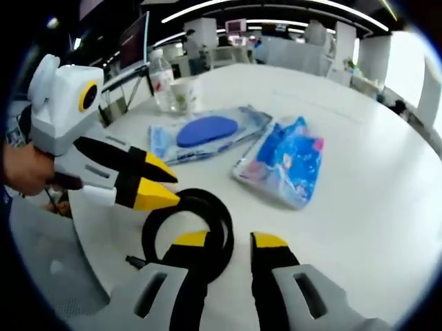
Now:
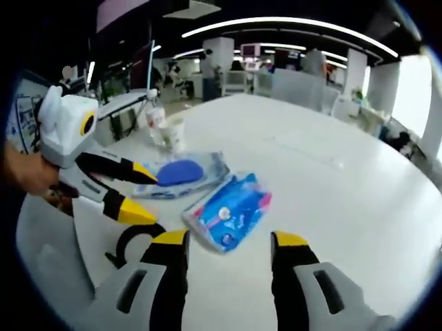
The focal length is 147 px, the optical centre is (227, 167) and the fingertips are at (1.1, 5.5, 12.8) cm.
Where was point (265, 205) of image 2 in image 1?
[320, 151]
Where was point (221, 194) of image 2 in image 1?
[269, 143]
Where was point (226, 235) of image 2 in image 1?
[297, 185]
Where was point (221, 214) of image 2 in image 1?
[284, 161]
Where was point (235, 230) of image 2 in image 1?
[304, 178]
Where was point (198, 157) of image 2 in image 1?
[224, 112]
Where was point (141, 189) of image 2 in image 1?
[161, 156]
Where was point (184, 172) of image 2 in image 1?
[213, 128]
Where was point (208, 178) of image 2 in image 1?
[248, 128]
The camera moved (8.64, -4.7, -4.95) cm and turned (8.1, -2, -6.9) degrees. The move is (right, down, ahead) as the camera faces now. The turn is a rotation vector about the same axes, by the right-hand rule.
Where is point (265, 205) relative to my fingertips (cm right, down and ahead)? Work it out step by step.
In image 1: (320, 151)
Lens distortion: too large to triangulate
Estimated depth ≈ 23.6 cm
Right of the camera ≈ 6.4 cm
Down from the camera ≈ 6.4 cm
From the fingertips = (right, down, depth) - fingertips = (6.4, 6.4, 23.6) - (1.1, 5.5, 12.8) = (5.3, 0.9, 10.8) cm
Between the fingers? no
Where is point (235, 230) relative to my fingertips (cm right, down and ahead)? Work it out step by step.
In image 1: (304, 178)
Lens distortion: too large to triangulate
Estimated depth ≈ 20.8 cm
Right of the camera ≈ 1.1 cm
Down from the camera ≈ 9.6 cm
From the fingertips = (right, down, depth) - fingertips = (1.1, 9.6, 20.8) - (1.1, 5.5, 12.8) = (0.0, 4.1, 8.0) cm
Between the fingers? no
